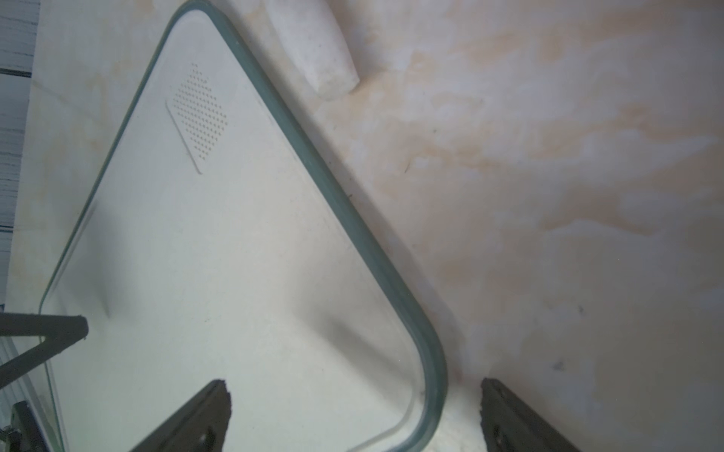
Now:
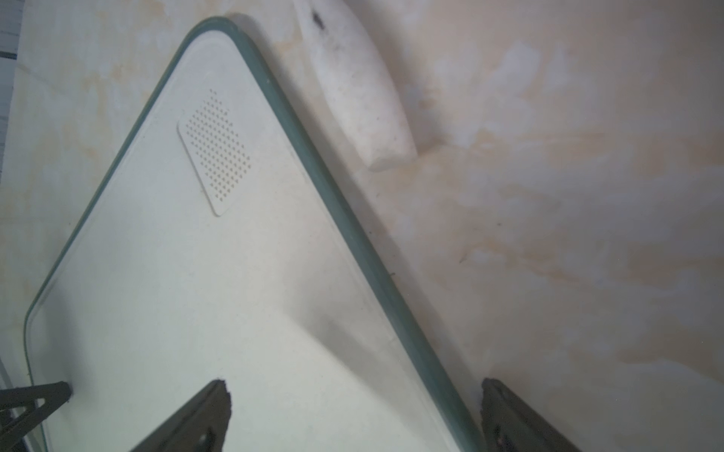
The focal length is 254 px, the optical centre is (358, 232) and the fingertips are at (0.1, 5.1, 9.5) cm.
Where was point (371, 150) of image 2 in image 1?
[316, 73]
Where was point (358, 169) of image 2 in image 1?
[317, 109]
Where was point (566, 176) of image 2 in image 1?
[485, 77]
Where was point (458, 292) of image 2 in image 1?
[405, 199]
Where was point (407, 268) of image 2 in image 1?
[362, 187]
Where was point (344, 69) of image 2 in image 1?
[291, 9]
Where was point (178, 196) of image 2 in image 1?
[168, 164]
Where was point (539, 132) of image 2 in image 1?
[460, 43]
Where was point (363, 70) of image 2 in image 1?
[307, 8]
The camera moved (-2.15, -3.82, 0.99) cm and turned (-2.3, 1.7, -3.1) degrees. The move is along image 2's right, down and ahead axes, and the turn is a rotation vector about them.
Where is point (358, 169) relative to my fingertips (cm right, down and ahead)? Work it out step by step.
Match in image 1: (317, 109)
Lens distortion: small
With the camera's turn undone = (317, 109) rotated by (2.3, -1.7, 3.1) degrees = (315, 93)
Disparity in y = 93 - 169 = -76 px
Pixels from centre = 93 - 232 = -139 px
Depth = (focal length * move down - pixels from centre * move ahead) / disparity = (254 * (-3.82) - (-139) * 0.99) / (-76) = (-970.28 - (-137.61)) / (-76) = -832.67 / (-76) = 11.0 cm
Right of the camera: about 0.0 cm
Down from the camera: about -2.5 cm
Offset = (right, down, depth) - fingertips = (0.0, -2.5, 11.0) - (0.1, 5.1, 9.5) = (-0.1, -7.6, 1.5) cm
Between the fingers? no
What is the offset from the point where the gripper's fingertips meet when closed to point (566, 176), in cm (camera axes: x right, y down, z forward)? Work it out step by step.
Match in image 1: (485, 77)
Lens distortion: small
With the camera's turn undone = (485, 77) rotated by (2.3, -1.7, 3.1) degrees = (487, 72)
Disparity in y = 72 - 176 = -104 px
Pixels from centre = 72 - 232 = -160 px
Depth = (focal length * move down - pixels from centre * move ahead) / disparity = (254 * (-3.82) - (-160) * 0.99) / (-104) = (-970.28 - (-158.4)) / (-104) = -811.88 / (-104) = 7.8 cm
Right of the camera = (x - centre x) * depth / focal length = (566 - 358) * 7.8 / 254 = 6.4 cm
Down from the camera = (y - centre y) * depth / focal length = (176 - 232) * 7.8 / 254 = -1.7 cm
Offset = (right, down, depth) - fingertips = (6.4, -1.7, 7.8) - (0.1, 5.1, 9.5) = (6.3, -6.8, -1.7) cm
Between the fingers? no
